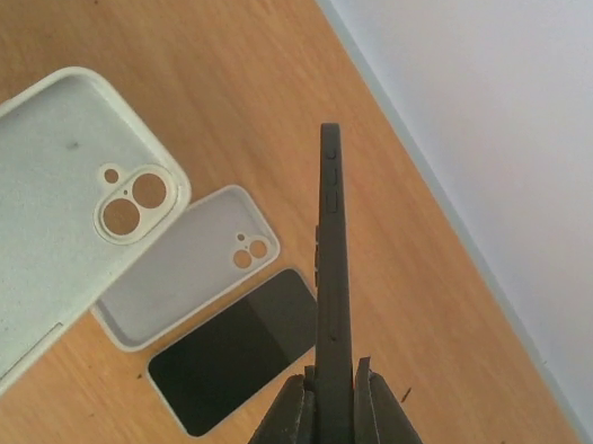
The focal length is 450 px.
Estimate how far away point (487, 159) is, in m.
0.474
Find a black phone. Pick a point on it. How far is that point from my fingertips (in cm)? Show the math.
Where the fingertips would meet: at (331, 398), depth ≈ 9.5 cm
Black phone: at (220, 363), depth ≈ 34.1 cm
Forward = object depth − fingertip depth = 34.1 − 9.5 = 24.6 cm
Right of the fingertips ≈ -8.4 cm
Down from the fingertips ≈ 6.0 cm
Distance = √(forward² + right² + down²) = √(24.6² + (-8.4)² + 6.0²) = 26.7 cm
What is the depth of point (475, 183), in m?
0.500
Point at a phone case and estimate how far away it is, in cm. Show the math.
Location: (222, 239)
Edge pixels: (99, 322), (261, 214)
Apparent size = √((261 − 99)² + (322 − 214)²) = 195 px
Actual size ≈ 15.3 cm
Depth = focal length × actual size / apparent size = 450 × 15.3 / 195 = 35.3 cm
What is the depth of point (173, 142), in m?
0.372
